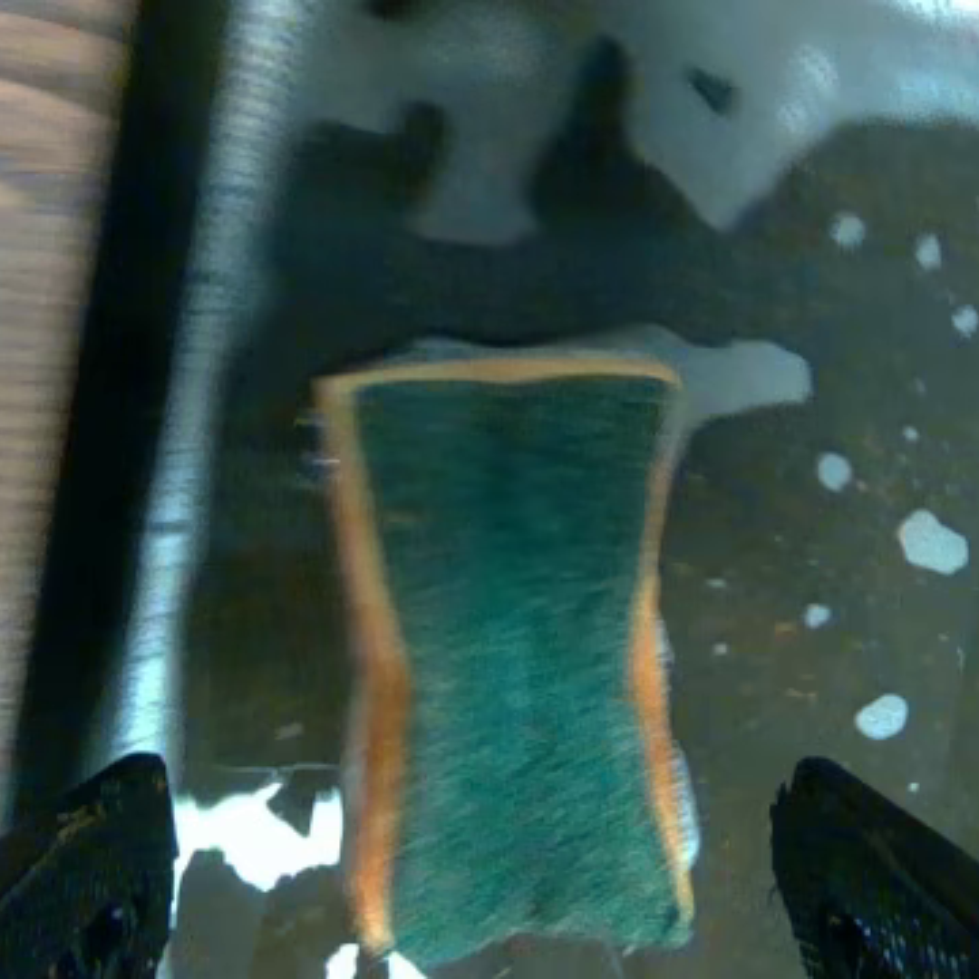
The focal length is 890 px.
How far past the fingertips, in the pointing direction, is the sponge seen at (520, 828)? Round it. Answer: around 3 centimeters
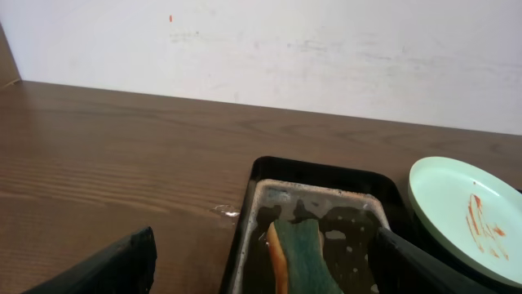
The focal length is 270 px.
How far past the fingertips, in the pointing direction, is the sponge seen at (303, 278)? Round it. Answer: around 9 centimeters
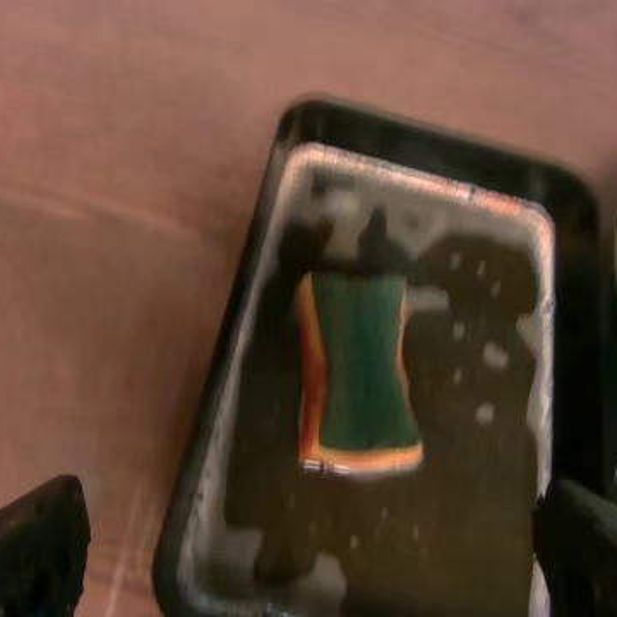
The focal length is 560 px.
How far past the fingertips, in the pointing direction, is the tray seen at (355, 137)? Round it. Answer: around 27 centimeters
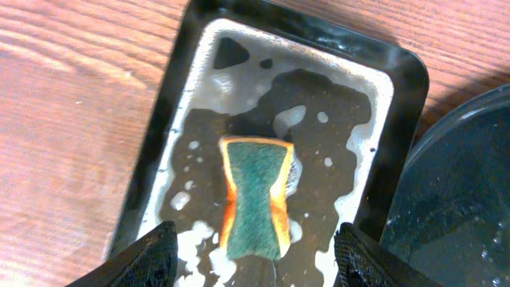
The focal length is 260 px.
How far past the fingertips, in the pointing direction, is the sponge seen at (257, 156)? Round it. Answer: around 10 centimeters
